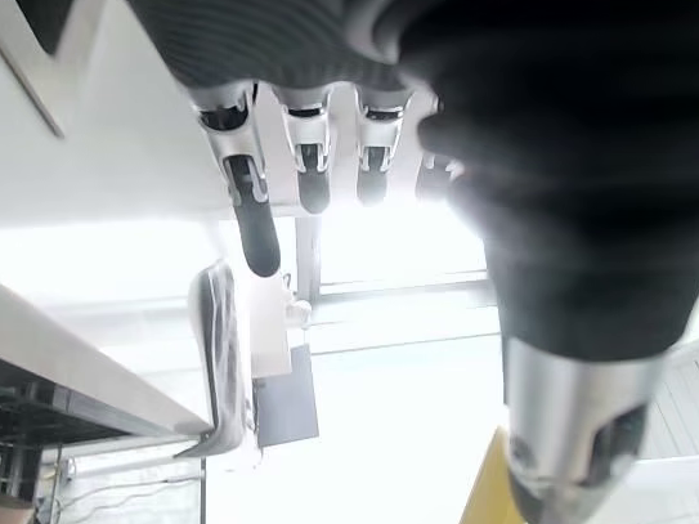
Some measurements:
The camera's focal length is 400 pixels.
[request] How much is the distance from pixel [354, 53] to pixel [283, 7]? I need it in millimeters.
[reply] Around 14 mm
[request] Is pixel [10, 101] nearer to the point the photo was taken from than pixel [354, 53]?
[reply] No
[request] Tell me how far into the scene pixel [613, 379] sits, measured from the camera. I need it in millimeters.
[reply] Around 59 mm
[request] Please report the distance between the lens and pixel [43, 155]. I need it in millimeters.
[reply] Around 164 mm
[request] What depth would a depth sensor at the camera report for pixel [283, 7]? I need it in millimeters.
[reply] Around 68 mm
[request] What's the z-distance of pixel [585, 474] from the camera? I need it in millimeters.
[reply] Around 67 mm
